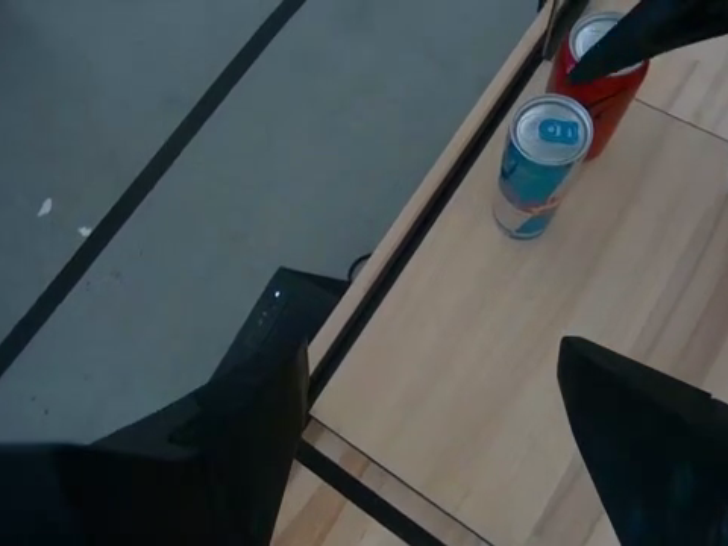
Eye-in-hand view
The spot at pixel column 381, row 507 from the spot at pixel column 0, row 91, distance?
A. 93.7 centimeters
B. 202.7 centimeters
B. 202.7 centimeters
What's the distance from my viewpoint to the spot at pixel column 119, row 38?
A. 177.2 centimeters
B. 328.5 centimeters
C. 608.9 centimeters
A. 177.2 centimeters
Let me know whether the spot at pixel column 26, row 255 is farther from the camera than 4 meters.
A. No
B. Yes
A. No
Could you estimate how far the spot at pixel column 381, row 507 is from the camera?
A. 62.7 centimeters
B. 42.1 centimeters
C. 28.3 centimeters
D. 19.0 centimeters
B. 42.1 centimeters
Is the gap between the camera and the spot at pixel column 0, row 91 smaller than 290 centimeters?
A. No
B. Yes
B. Yes
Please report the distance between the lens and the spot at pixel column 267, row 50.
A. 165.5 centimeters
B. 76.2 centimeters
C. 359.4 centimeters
A. 165.5 centimeters
